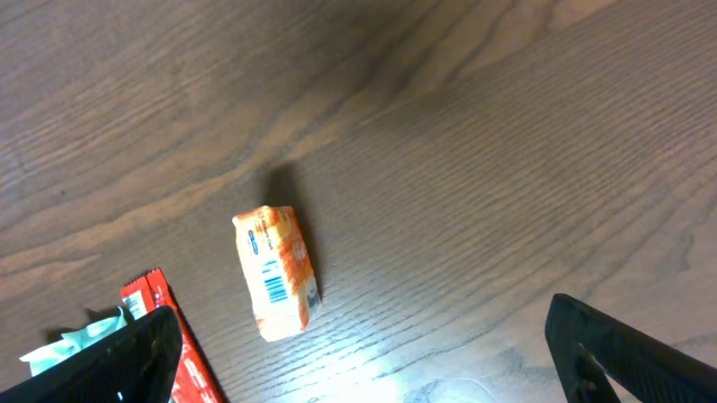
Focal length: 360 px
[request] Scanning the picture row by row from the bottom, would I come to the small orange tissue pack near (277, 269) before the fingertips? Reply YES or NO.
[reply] NO.
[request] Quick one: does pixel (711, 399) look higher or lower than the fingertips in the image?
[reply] In the image, pixel (711, 399) appears lower than the fingertips.
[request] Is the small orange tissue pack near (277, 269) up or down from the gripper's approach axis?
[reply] You'd move down.
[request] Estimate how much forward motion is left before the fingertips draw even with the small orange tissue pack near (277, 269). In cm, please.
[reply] Close to 9.7 centimetres.
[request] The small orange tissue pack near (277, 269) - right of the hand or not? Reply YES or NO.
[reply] NO
